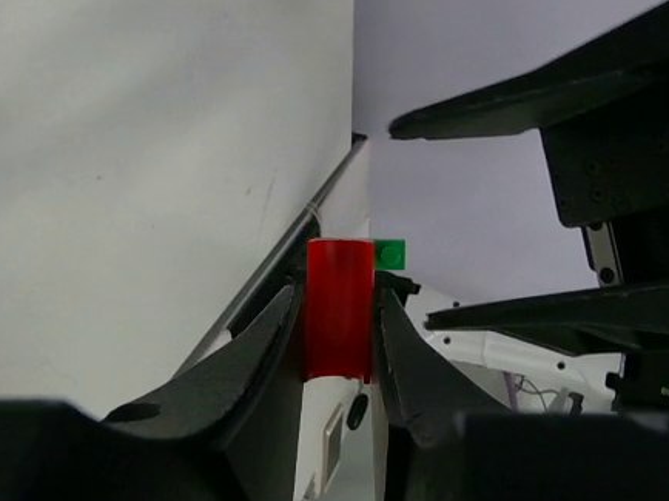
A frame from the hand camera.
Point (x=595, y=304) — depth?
6.4 in.
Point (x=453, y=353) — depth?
21.9 in.
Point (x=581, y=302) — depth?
6.4 in.
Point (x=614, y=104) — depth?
7.7 in.
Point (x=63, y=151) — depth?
12.6 in.
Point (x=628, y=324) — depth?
6.3 in.
